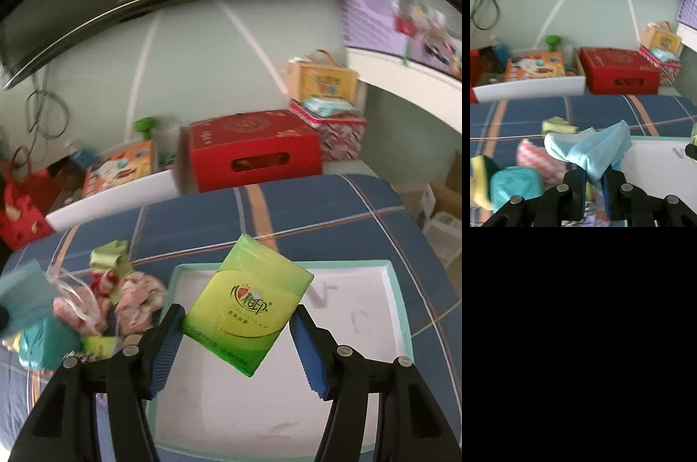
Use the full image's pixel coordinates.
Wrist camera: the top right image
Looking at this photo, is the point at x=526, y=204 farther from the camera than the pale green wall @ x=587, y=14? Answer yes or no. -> no
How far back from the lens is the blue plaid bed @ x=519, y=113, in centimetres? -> 40.0 cm
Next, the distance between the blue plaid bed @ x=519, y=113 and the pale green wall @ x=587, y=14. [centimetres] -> 55.8 cm
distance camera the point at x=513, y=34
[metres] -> 0.596 m
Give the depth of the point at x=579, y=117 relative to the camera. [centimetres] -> 41.2 cm
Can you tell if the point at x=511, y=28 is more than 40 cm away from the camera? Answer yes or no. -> yes
